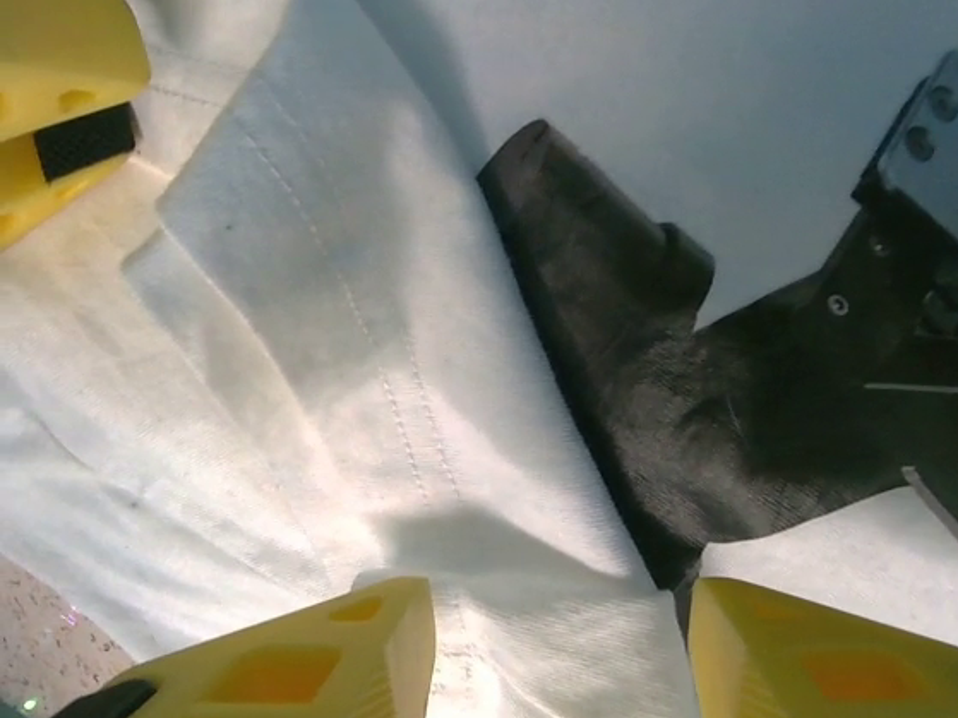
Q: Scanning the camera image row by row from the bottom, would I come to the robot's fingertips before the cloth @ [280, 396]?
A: yes
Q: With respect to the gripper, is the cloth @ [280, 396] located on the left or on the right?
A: left
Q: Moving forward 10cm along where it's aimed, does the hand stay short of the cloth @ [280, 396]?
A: no
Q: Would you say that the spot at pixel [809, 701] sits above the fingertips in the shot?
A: no
